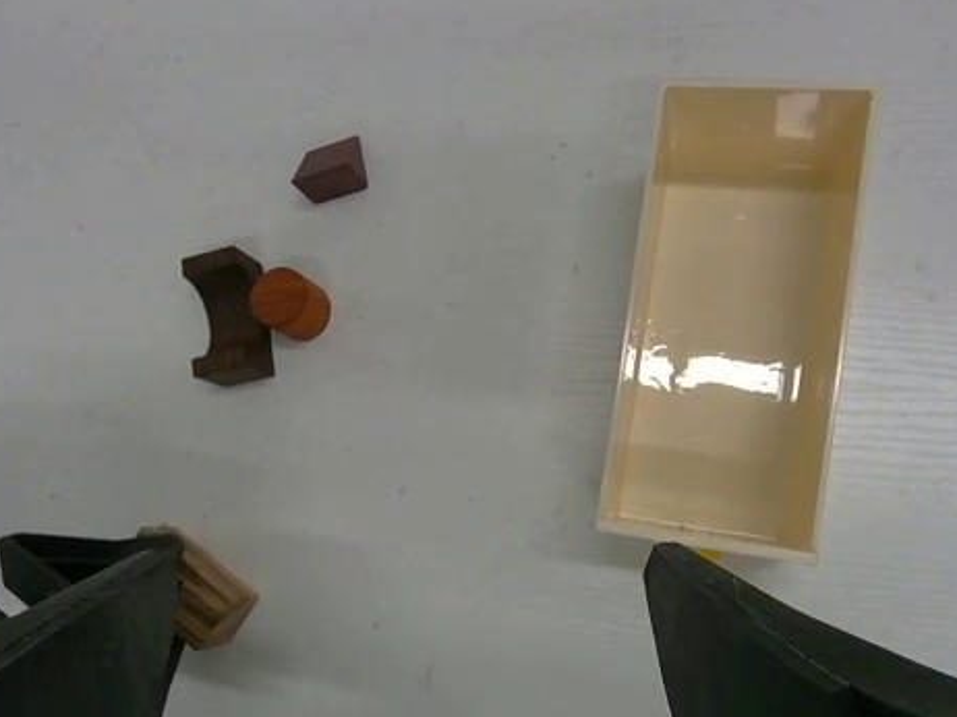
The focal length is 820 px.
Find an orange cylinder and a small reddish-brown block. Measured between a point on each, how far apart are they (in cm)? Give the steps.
Orange cylinder: at (291, 305), depth ~ 37.5 cm
Small reddish-brown block: at (332, 170), depth ~ 38.2 cm
Offset in the image plane ~ 6.7 cm
Depth offset = 38.2 - 37.5 = 0.7 cm
Total distance = sqrt(offset in the image plane**2 + depth offset**2) = sqrt(6.7**2 + 0.7**2) = 6.7 cm
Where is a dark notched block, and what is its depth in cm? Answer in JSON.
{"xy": [239, 357], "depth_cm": 38.0}
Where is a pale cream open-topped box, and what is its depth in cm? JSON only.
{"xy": [755, 181], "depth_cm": 34.9}
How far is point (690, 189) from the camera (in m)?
0.359
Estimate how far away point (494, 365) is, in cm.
37.7
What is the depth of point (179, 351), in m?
0.421
